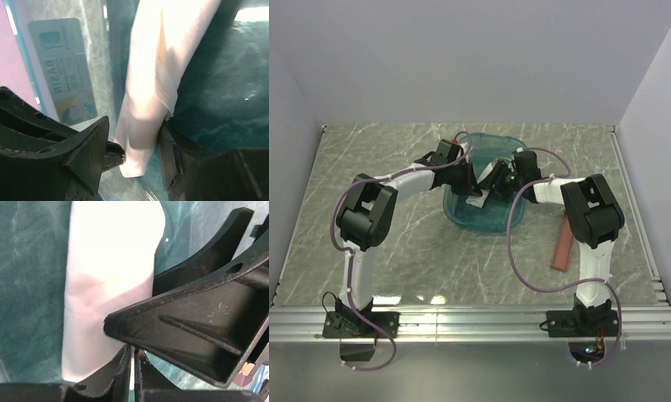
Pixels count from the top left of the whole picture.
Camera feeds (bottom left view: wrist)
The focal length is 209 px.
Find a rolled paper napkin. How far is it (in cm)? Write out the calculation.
Pixel: (107, 276)
Edges: (65, 285), (152, 292)
Apparent size = sqrt((152 - 65)^2 + (292 - 285)^2) = 87 px
Actual size: about 5.9 cm
Distance from the camera = focal length * actual size / apparent size = 209 * 5.9 / 87 = 14.2 cm
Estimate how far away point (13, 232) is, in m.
0.12
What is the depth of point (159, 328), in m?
0.12
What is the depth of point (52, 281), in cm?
14.1
